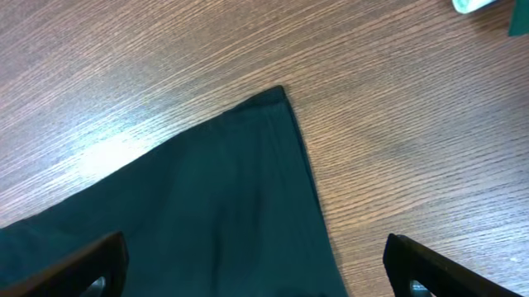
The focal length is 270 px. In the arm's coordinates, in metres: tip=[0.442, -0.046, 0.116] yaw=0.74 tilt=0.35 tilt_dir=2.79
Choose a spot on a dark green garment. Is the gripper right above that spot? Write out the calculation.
Dark green garment: pixel (210, 205)
Where the gripper would land: (288, 173)
Gap right in the image ≈ -0.067 m
Gap up in the image ≈ -0.032 m
Image right, in the arm's axes = (cos(yaw), sin(yaw)) = (cos(0.74), sin(0.74)) = (0.738, 0.674)
Image up, in the arm's axes = (-sin(yaw), cos(yaw)) = (-0.674, 0.738)
Move = gap right × image right + gap up × image up = -0.067 × (0.738, 0.674) + (-0.032) × (-0.674, 0.738) = (-0.028, -0.069) m
Target = tip + move = (0.442, -0.046) + (-0.028, -0.069) = (0.414, -0.115) m
Length of the move = √((-0.028)² + (-0.069)²) = 0.074 m
Lined up (within 0.02 m)? 0.074 ≥ 0.02, so no
